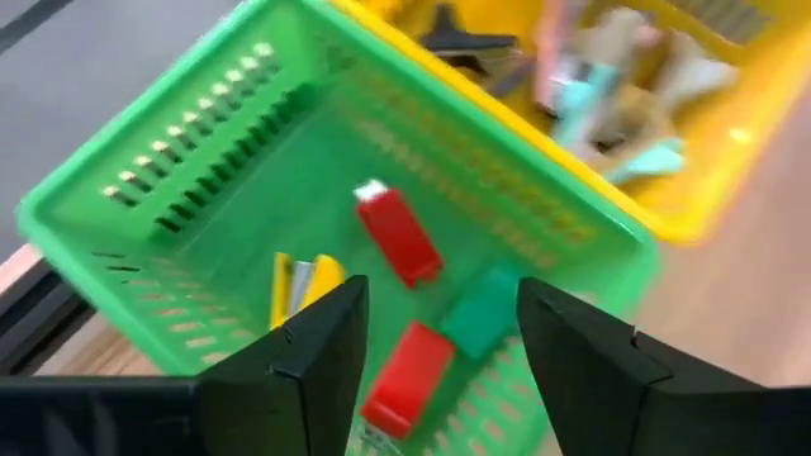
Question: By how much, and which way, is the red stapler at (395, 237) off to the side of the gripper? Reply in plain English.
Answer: For the fingers to line up with the red stapler at (395, 237), the hand should shift 1.5 cm to the left.

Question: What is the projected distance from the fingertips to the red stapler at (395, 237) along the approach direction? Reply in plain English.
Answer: Counting only the direction the gripper points, the red stapler at (395, 237) is ahead of the jaw tips by 5.0 cm.

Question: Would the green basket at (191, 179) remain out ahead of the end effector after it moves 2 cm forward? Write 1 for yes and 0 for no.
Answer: 1

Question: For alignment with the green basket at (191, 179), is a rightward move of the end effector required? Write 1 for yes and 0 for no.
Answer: 0

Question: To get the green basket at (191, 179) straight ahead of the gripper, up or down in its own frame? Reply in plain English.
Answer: In the gripper's own frame, pointing straight at the green basket at (191, 179) requires the gripper to move up.

